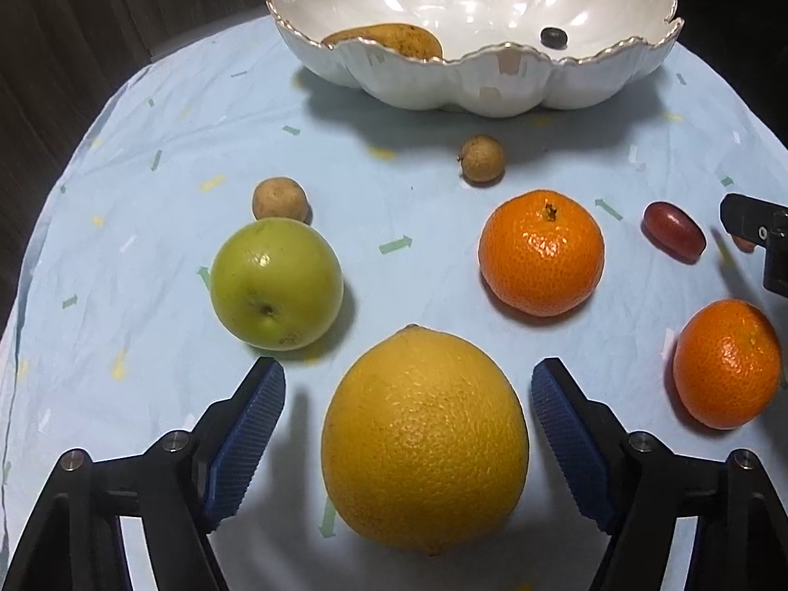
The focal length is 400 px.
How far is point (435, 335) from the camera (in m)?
0.102
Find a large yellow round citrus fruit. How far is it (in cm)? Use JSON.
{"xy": [424, 429], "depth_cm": 7.7}
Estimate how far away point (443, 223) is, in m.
0.175
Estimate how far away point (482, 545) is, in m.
0.098
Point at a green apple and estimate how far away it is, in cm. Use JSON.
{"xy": [277, 281], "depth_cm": 11.9}
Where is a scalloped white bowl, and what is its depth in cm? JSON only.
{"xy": [484, 0], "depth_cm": 30.4}
